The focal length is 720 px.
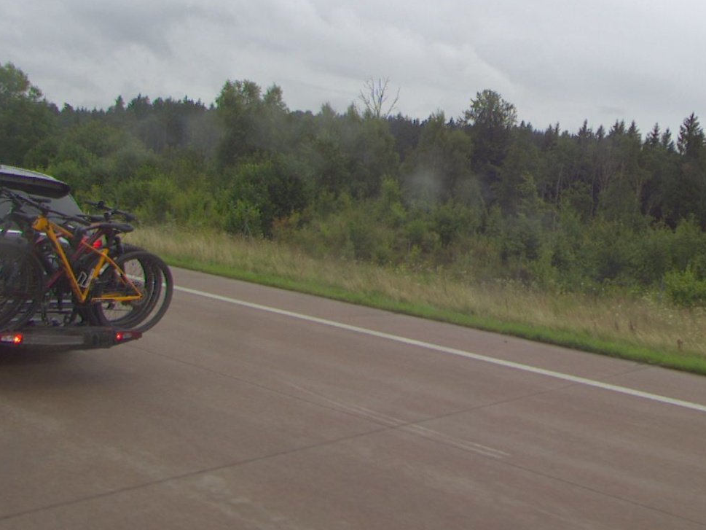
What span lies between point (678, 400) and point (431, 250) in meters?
28.7

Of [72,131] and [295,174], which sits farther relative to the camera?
[72,131]

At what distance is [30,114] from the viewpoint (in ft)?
285

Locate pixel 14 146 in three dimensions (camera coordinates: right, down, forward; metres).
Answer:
(-35.94, -12.36, 85.34)

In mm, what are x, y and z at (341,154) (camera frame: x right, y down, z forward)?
(-811, -9362, 64617)

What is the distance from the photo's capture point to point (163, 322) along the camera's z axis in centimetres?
503

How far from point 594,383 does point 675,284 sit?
20.4 metres

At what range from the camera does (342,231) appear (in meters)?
36.1

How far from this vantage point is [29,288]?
4.82 m

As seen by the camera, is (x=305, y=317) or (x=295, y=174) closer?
(x=305, y=317)

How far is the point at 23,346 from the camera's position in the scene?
185 inches

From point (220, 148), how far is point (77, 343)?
66292 millimetres

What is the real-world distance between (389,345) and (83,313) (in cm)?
578

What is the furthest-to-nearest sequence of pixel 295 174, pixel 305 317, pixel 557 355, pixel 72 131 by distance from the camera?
pixel 72 131 > pixel 295 174 > pixel 305 317 > pixel 557 355

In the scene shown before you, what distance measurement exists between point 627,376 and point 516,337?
10.9 feet

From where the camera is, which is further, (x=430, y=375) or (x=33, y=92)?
(x=33, y=92)

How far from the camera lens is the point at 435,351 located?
32.8ft

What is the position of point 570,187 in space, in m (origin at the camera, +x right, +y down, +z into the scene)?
(23.13, -7.87, 73.72)

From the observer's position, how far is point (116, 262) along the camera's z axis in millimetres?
4888

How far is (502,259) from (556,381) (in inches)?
1071

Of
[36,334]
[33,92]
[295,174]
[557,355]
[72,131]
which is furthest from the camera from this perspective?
[33,92]

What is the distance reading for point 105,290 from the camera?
215 inches

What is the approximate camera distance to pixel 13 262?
5151mm
